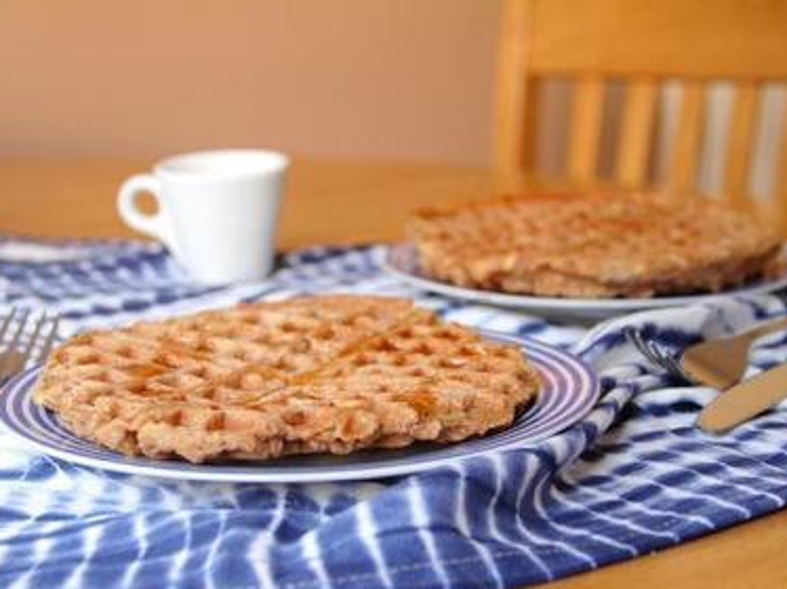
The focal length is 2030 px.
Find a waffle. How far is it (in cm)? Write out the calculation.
Pixel: (287, 379)
Endpoints: (34, 392), (531, 375)
Span in the image = √((531 − 34)² + (392 − 375)²) = 497 px
Real span ≈ 18.6 cm
Distance from the camera = focal length × real span ÷ span in the image = 2030 × 18.6 ÷ 497 = 76.0 cm
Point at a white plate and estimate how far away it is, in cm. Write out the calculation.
Pixel: (375, 463)
Endpoints: (17, 434), (594, 404)
Span in the image = √((594 − 17)² + (434 − 404)²) = 578 px
Real span ≈ 21.3 cm
Distance from the camera = focal length × real span ÷ span in the image = 2030 × 21.3 ÷ 578 = 74.8 cm
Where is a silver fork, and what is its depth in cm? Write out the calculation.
Pixel: (657, 354)
Endpoints: (626, 329), (693, 381)
Span in the image = √((693 − 626)² + (381 − 329)²) = 85 px
Real span ≈ 3.6 cm
Distance from the camera = focal length × real span ÷ span in the image = 2030 × 3.6 ÷ 85 = 86.0 cm
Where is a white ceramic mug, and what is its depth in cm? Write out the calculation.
Pixel: (213, 211)
Endpoints: (118, 198), (278, 217)
Span in the image = √((278 − 118)² + (217 − 198)²) = 161 px
Real span ≈ 8.7 cm
Distance from the camera = focal length × real span ÷ span in the image = 2030 × 8.7 ÷ 161 = 109.7 cm
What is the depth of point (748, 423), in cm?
80.0
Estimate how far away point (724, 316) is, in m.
0.959
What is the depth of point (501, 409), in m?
0.735
